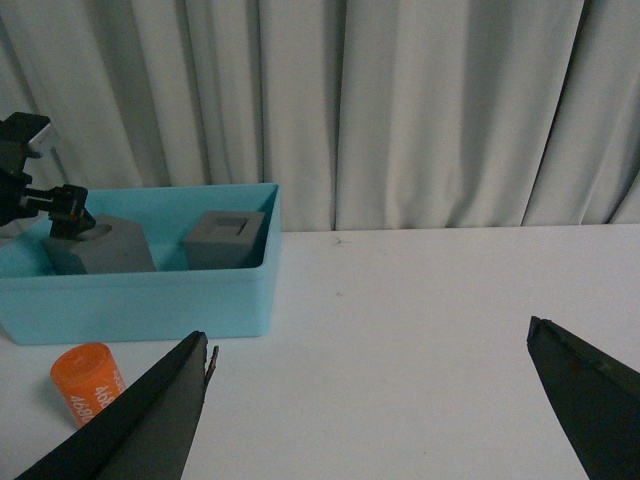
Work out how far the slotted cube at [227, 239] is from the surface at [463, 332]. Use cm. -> About 31.3 cm
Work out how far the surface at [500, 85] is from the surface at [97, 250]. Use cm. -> About 58.9 cm
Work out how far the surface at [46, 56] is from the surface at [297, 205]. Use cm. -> About 40.2 cm
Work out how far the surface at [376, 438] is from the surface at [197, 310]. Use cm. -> About 23.3 cm
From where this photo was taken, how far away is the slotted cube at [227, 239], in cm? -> About 50.6 cm
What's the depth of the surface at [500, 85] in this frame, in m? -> About 0.563 m
